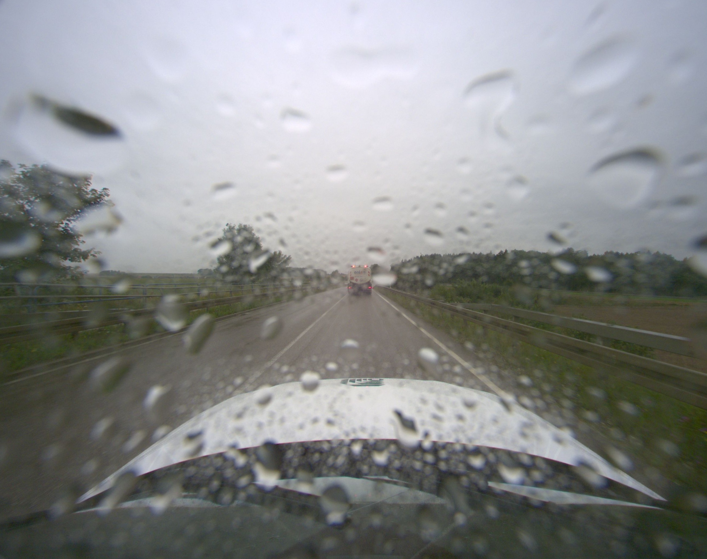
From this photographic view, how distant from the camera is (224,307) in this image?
11984 millimetres

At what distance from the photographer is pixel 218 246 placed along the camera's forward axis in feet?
90.1

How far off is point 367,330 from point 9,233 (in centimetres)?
1394

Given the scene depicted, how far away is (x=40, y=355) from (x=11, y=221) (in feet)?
31.8

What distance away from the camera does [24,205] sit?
400 inches

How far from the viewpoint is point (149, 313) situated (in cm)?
784

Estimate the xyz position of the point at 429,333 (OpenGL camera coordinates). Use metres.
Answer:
(2.00, -1.54, -7.46)

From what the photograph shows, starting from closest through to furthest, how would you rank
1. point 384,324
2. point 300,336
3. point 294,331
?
point 300,336 → point 294,331 → point 384,324

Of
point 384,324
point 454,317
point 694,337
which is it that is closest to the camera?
point 384,324

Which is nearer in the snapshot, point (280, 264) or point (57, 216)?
point (57, 216)

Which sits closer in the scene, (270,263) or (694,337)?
(270,263)

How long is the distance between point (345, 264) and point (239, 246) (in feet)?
36.1

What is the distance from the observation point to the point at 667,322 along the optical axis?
6394cm

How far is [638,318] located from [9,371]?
103523mm

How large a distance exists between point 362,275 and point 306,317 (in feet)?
51.6

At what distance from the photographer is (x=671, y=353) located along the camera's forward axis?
121 ft

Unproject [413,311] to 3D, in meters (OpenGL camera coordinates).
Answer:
(2.65, -1.60, -12.65)

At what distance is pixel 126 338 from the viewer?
6487 mm

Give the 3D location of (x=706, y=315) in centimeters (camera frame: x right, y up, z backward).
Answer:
(9989, -1068, -7592)

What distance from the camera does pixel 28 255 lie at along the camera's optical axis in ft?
34.0

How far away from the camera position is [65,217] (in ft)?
36.3

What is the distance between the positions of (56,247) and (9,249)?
1163 millimetres

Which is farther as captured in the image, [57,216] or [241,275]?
[241,275]
